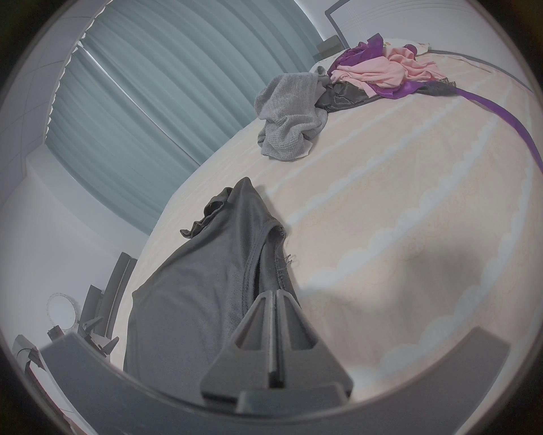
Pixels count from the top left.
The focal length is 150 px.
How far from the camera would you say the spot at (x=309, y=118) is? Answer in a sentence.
In this image, the depth of the spot at (x=309, y=118) is roughly 236 mm.

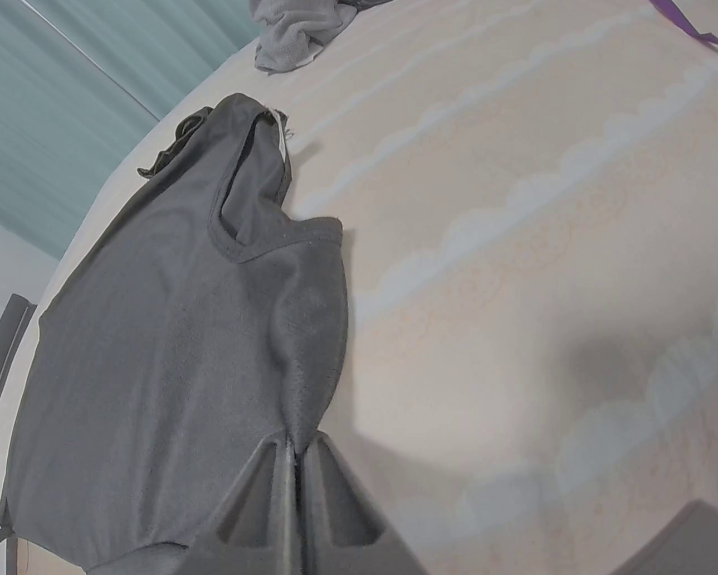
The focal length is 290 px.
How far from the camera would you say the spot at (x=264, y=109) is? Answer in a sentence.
In this image, the depth of the spot at (x=264, y=109) is roughly 224 mm.

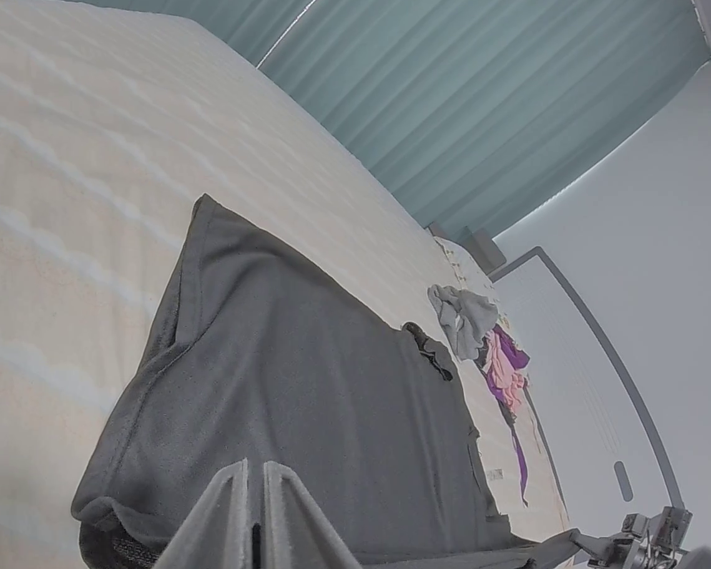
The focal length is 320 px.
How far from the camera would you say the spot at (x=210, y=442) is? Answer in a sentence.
In this image, the depth of the spot at (x=210, y=442) is roughly 170 mm.

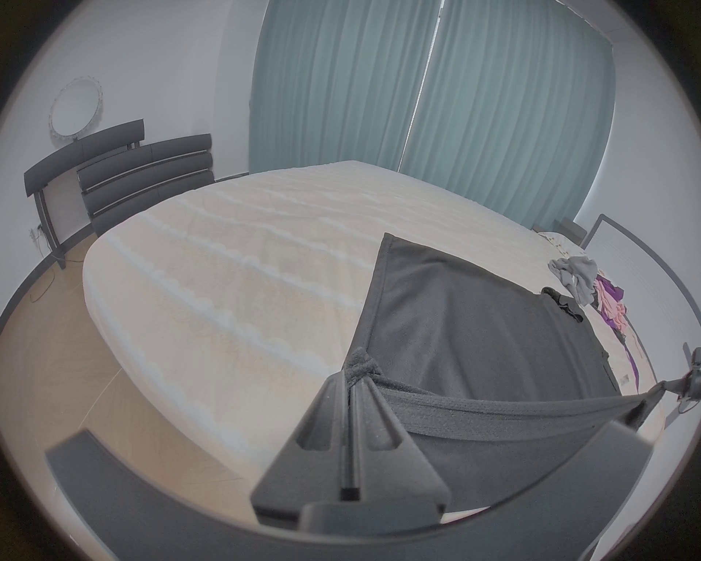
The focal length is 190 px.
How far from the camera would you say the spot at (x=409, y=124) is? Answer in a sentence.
In this image, the depth of the spot at (x=409, y=124) is roughly 1179 mm.

